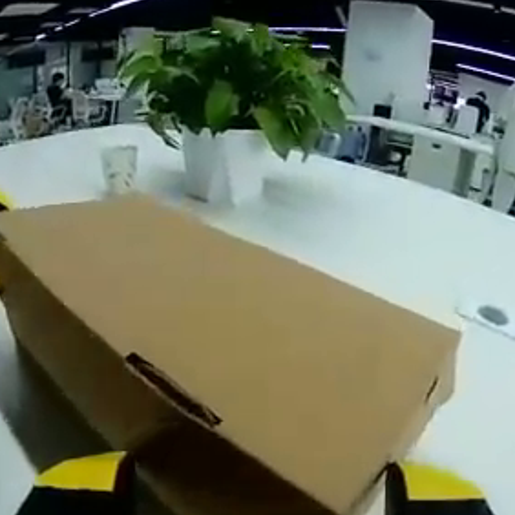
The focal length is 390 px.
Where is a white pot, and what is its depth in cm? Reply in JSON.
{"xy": [225, 163], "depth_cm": 59.0}
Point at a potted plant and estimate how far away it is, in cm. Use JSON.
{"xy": [229, 86], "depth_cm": 47.1}
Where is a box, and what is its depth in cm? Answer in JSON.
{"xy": [262, 384], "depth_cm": 11.3}
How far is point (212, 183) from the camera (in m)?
0.61
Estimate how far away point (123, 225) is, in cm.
20.3
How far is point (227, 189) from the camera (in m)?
0.62
